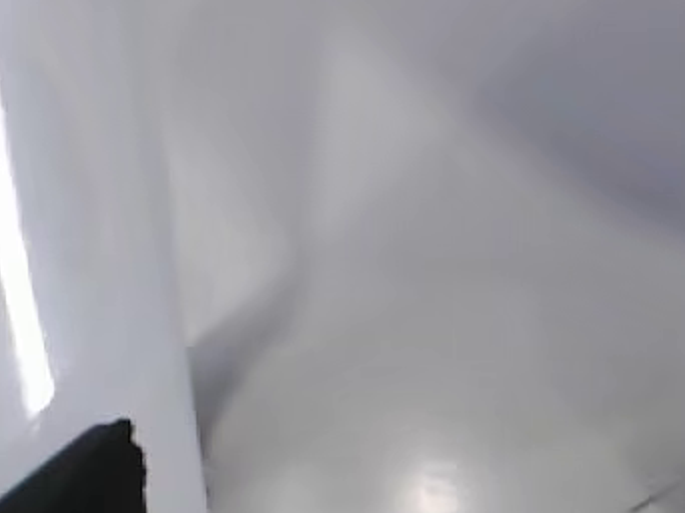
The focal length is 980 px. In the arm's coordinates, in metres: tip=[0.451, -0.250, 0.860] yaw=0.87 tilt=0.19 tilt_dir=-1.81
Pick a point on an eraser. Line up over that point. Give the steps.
Eraser: at (465, 297)
Where the gripper would land: (419, 484)
Gap right in the picture: about 0.005 m
Gap up in the picture: about 0.028 m
Picture right, in the arm's axes = (cos(yaw), sin(yaw)) = (cos(0.87), sin(0.87)) = (0.645, 0.764)
Picture up, in the arm's axes = (-sin(yaw), cos(yaw)) = (-0.764, 0.645)
Move = gap right * picture right + gap up * picture up = 0.005 * (0.645, 0.764) + 0.028 * (-0.764, 0.645) = (-0.018, 0.022) m
Target = tip + move = (0.451, -0.250) + (-0.018, 0.022) = (0.433, -0.228) m
Length of the move = sqrt((-0.018)^2 + 0.022^2) = 0.028 m
Already lined up (within 0.02 m)? 0.028 >= 0.02, so no
